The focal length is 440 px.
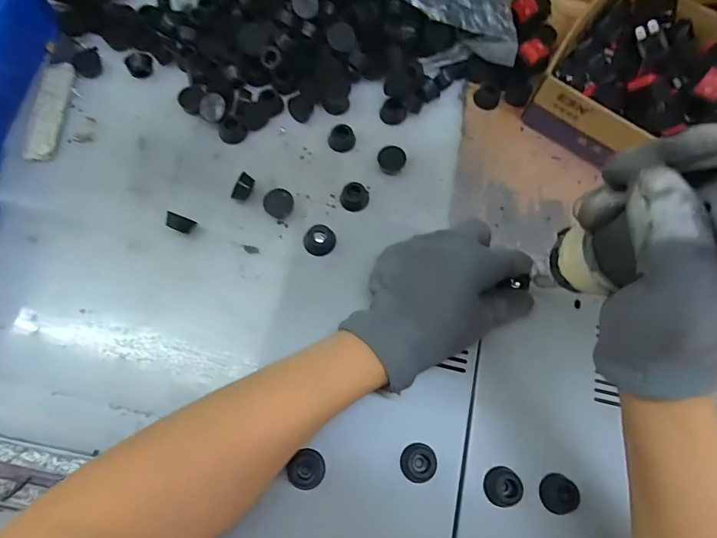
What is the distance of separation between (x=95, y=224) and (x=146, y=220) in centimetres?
4.1

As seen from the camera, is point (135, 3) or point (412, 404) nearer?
point (412, 404)

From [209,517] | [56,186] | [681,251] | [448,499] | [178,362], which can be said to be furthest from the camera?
[56,186]

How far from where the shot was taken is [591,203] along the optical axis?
0.702 ft

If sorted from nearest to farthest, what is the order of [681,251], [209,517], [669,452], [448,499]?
[681,251], [669,452], [209,517], [448,499]

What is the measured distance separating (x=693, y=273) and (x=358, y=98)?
1.067 feet

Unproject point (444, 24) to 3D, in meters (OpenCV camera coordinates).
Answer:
(0.077, -0.219, 0.400)

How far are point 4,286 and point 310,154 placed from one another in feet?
0.88

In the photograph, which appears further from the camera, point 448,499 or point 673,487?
point 448,499

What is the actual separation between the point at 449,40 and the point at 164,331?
35.3cm

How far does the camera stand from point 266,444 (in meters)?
0.26

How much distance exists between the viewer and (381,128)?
41.3cm

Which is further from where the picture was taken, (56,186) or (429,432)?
(56,186)

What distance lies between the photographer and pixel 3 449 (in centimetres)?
30.9

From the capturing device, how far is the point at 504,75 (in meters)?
0.42

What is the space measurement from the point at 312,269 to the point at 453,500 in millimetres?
192

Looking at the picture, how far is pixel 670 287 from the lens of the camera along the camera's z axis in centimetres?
16.5

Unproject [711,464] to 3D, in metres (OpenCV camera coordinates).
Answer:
(0.163, 0.090, 0.205)

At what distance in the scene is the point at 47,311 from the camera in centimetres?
34.1

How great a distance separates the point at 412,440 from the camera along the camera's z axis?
31.0cm

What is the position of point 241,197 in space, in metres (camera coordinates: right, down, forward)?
(-0.097, -0.059, 0.368)

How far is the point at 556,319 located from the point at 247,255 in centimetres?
24.9

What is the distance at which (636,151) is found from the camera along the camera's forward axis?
199 mm
